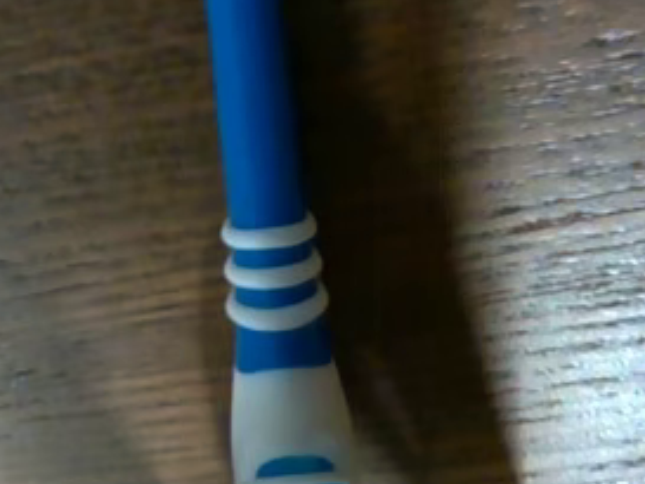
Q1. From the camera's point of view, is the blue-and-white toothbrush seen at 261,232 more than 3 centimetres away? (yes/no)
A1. yes

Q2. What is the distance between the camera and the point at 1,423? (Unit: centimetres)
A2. 9.1 centimetres

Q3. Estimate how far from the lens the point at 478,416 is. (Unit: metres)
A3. 0.087 metres

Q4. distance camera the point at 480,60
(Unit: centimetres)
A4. 6.8 centimetres

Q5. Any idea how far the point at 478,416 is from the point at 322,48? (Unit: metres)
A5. 0.045 metres

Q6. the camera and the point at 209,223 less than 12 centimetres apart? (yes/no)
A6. yes

